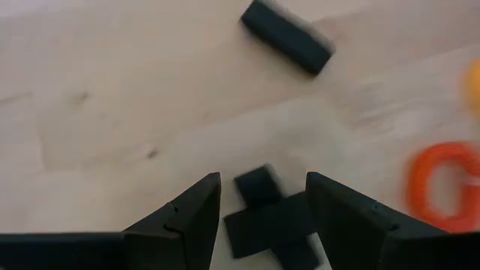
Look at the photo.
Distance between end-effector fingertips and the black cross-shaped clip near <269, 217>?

About 1.8 cm

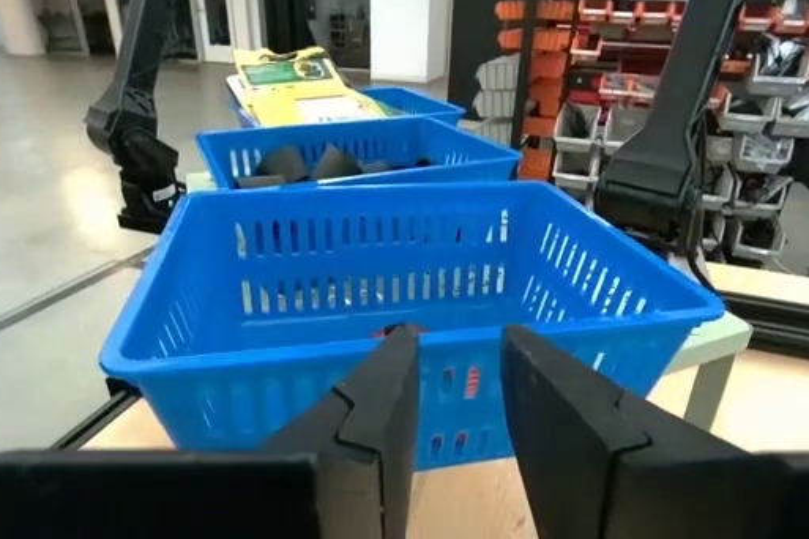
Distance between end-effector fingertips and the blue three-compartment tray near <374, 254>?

About 11.7 cm

